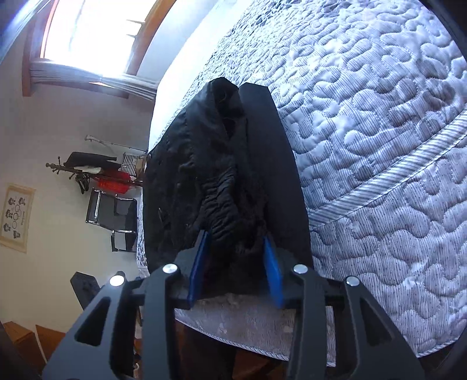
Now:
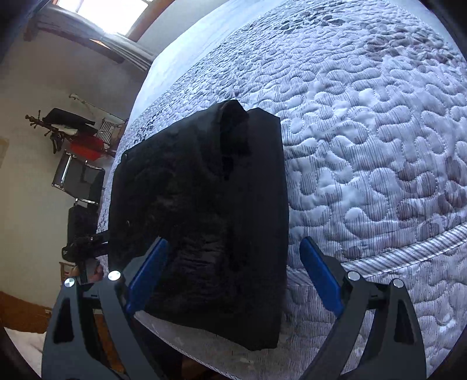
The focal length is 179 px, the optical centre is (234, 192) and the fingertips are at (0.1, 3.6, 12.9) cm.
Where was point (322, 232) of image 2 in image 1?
[330, 164]
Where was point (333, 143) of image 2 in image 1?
[315, 90]
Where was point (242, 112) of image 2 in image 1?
[232, 87]
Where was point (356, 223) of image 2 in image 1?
[356, 143]
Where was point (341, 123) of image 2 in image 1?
[316, 72]
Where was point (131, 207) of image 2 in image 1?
[159, 194]
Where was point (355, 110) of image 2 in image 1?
[324, 58]
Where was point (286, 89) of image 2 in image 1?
[270, 67]
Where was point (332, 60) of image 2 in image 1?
[298, 31]
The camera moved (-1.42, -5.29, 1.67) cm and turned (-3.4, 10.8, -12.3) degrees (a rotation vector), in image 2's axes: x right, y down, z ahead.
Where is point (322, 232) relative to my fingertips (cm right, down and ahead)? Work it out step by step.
In image 1: (330, 164)
Lens distortion: too large to triangulate
Depth by eye ≈ 13.8 cm
Right of the camera ≈ 7.5 cm
Down from the camera ≈ 3.4 cm
From the fingertips = (right, down, depth) - fingertips = (7.5, 3.4, 13.8) - (0.1, 3.6, 12.9) = (7.4, -0.2, 0.9) cm
Between the fingers? no
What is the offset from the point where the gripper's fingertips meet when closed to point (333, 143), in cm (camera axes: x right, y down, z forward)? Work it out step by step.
In image 1: (315, 90)
Lens distortion: too large to triangulate
Depth by eye ≈ 14.1 cm
Right of the camera ≈ 8.9 cm
Down from the camera ≈ -4.4 cm
From the fingertips = (right, down, depth) - fingertips = (8.9, -4.4, 14.1) - (0.1, 3.6, 12.9) = (8.8, -8.0, 1.2) cm
Between the fingers? no
